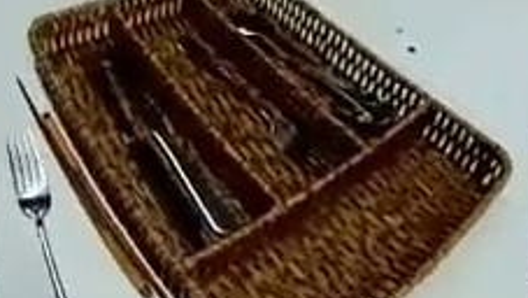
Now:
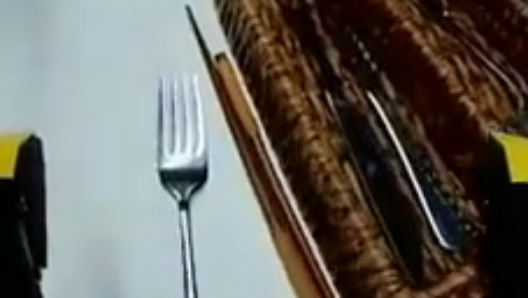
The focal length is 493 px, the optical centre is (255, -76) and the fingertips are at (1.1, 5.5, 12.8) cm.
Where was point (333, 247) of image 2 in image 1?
[138, 237]
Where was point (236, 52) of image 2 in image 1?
[56, 110]
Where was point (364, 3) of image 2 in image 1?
[144, 64]
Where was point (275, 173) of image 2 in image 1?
[95, 193]
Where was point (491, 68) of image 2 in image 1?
[249, 101]
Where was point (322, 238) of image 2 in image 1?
[132, 232]
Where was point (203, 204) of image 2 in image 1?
[50, 220]
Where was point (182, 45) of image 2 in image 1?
[18, 108]
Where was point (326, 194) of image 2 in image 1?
[127, 203]
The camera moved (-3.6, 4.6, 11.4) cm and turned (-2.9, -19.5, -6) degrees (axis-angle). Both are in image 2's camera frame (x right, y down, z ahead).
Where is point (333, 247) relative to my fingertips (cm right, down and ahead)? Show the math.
Same point in image 1: (138, 237)
Lens distortion: too large to triangulate
Depth by eye ≈ 18.4 cm
Right of the camera ≈ 3.5 cm
Down from the camera ≈ 14.5 cm
From the fingertips = (right, down, depth) - fingertips = (3.5, 14.5, 18.4) - (1.1, 5.5, 12.8) = (2.4, 9.0, 5.6) cm
Is that point where the fingertips would close? no
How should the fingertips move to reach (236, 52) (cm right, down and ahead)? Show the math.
Same point in image 1: (56, 110)
Lens distortion: too large to triangulate
Depth by eye ≈ 29.7 cm
Right of the camera ≈ -1.2 cm
Down from the camera ≈ 7.9 cm
From the fingertips = (right, down, depth) - fingertips = (-1.2, 7.9, 29.7) - (1.1, 5.5, 12.8) = (-2.3, 2.4, 16.9) cm
Is that point where the fingertips would close? no
